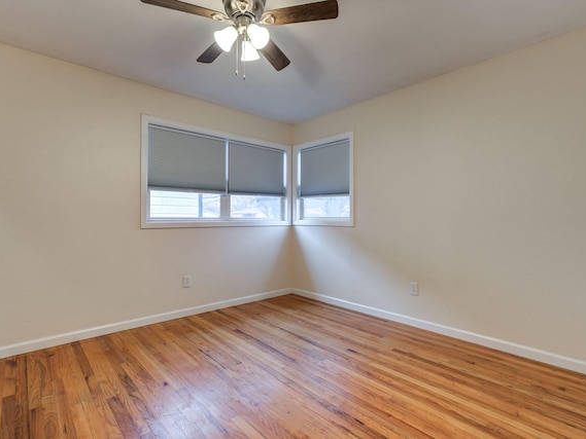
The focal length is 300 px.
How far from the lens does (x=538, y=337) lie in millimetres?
2377

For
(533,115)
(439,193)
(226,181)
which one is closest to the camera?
(533,115)

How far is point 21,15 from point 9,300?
2129 mm

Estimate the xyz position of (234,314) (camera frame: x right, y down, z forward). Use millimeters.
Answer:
(-676, 1092, 3517)

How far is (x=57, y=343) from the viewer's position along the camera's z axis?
2.65 metres

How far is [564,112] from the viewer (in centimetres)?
226

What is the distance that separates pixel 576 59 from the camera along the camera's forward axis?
86.8 inches

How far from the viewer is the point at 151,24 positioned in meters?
2.17

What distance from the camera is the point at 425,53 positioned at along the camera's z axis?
2.53 m

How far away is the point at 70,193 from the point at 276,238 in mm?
2411

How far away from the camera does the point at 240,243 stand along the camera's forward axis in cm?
393

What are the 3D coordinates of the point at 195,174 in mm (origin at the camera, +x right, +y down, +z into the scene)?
(-1142, -529, 3565)

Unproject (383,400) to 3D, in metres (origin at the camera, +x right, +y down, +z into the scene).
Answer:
(0.55, 1.11, 1.86)

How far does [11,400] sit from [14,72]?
244 centimetres

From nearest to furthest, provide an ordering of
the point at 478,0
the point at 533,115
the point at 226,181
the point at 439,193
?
the point at 478,0 < the point at 533,115 < the point at 439,193 < the point at 226,181

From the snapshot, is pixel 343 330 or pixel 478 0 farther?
pixel 343 330

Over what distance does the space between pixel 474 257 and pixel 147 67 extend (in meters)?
3.40

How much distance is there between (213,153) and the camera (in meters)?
3.72

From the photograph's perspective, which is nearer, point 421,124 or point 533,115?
point 533,115

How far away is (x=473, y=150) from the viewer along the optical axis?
2.71 meters

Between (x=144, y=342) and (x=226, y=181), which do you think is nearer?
(x=144, y=342)

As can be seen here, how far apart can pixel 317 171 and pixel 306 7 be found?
2.55m

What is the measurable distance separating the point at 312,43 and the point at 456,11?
39.6 inches
